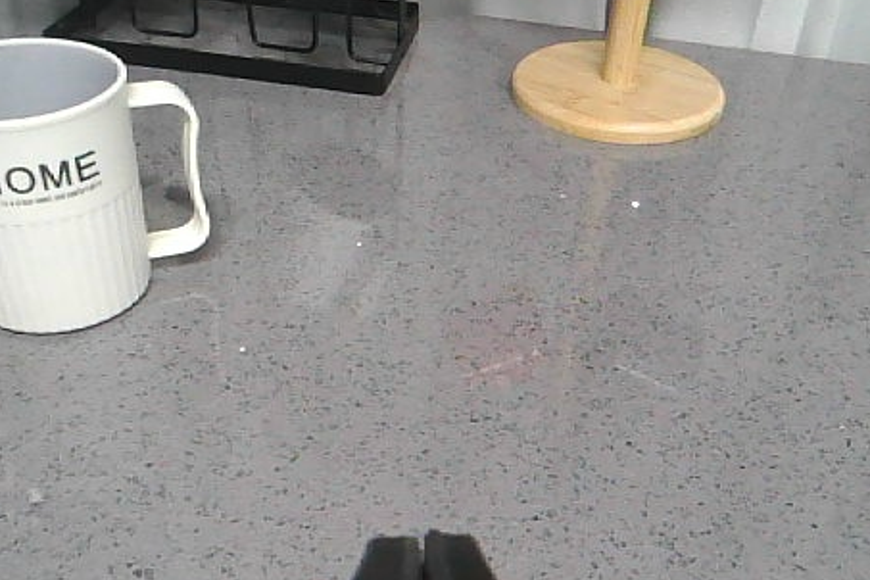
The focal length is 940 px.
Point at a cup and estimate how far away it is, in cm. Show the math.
Pixel: (68, 250)
Endpoints: (21, 38), (120, 311)
Apparent size = sqrt((120 - 21)**2 + (311 - 38)**2) = 290 px
Real size ~ 12.1 cm
Distance from the camera = focal length * real size / apparent size = 940 * 12.1 / 290 = 39.2 cm
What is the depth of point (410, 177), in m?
0.521
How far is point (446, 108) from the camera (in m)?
0.593
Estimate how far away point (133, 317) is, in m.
0.412
